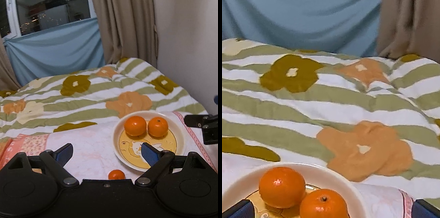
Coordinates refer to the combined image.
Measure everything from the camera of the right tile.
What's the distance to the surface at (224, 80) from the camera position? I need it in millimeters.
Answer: 1004 millimeters
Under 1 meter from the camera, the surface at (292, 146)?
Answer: Yes
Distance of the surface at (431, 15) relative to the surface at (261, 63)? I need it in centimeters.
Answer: 81 centimeters
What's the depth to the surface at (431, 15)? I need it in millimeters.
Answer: 1077 millimeters
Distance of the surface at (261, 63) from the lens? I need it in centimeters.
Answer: 111 centimeters
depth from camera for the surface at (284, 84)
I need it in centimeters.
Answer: 97 centimeters
